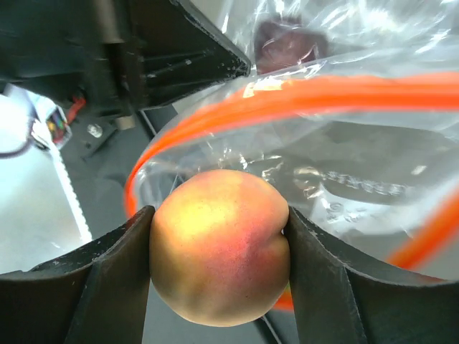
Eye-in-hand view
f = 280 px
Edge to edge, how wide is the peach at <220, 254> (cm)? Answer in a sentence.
To grasp the peach at <220, 254>, the gripper must open about 5.8 centimetres.
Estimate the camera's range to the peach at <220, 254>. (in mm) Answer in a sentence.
In this image, the depth of the peach at <220, 254> is roughly 105 millimetres.
